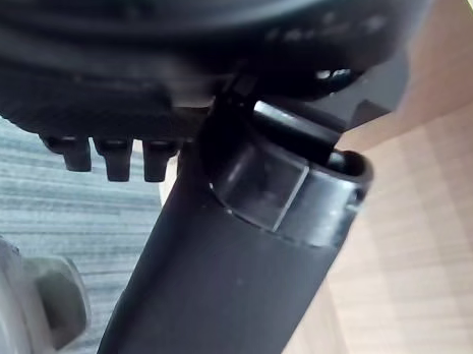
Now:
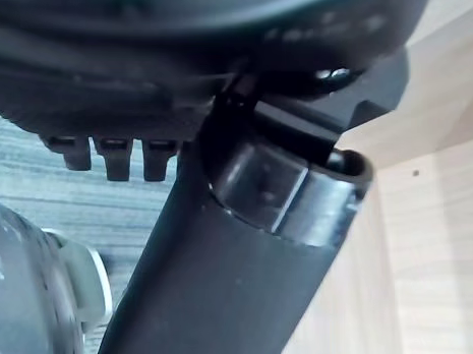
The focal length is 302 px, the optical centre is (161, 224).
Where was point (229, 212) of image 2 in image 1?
moved
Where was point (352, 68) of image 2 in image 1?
on the gripper
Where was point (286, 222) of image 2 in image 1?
moved
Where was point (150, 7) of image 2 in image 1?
on the gripper
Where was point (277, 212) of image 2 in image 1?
moved
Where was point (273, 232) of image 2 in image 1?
moved
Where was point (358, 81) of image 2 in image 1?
on the gripper
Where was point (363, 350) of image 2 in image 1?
out of view
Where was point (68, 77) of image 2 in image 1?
on the gripper
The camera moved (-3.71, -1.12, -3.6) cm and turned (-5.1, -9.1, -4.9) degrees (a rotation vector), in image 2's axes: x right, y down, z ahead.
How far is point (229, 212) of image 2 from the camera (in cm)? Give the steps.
In image 1: it moved, so can't triangulate
Depth ~ 4.9 cm
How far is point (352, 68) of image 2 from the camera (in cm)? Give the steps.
In image 1: it moves with the camera, so can't triangulate
Depth ~ 4.9 cm
